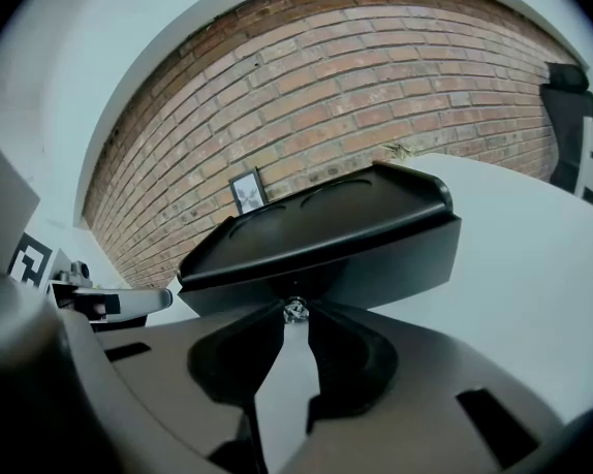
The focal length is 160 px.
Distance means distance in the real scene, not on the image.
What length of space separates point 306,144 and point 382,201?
0.395 metres

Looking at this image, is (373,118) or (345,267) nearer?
(345,267)

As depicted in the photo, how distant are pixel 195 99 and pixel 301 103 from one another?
1.178 ft

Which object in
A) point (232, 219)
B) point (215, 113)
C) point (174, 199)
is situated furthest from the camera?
point (174, 199)

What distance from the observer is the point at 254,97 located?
1.154 ft

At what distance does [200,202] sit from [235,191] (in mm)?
183

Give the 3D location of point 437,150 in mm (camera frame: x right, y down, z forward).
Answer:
(464, -278, 357)

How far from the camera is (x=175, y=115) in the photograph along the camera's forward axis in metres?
0.379

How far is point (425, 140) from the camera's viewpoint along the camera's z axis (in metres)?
0.350

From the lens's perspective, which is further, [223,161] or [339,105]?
[223,161]

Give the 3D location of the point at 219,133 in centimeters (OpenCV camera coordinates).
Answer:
(-25.2, -32.9, 41.4)

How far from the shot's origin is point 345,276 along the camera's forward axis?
0.368 feet

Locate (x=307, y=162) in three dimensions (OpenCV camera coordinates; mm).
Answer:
(32, -226, 441)

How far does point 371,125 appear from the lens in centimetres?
36.0

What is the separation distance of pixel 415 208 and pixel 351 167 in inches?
16.19

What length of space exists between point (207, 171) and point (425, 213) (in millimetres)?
607

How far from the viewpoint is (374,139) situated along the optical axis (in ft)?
1.246

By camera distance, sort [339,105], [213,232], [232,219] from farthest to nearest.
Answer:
[339,105]
[232,219]
[213,232]

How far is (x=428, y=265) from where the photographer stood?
0.319 ft

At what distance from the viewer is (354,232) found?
10.0 cm

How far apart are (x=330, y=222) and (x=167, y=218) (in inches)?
31.34

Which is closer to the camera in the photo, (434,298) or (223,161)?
(434,298)

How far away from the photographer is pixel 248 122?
0.392 m
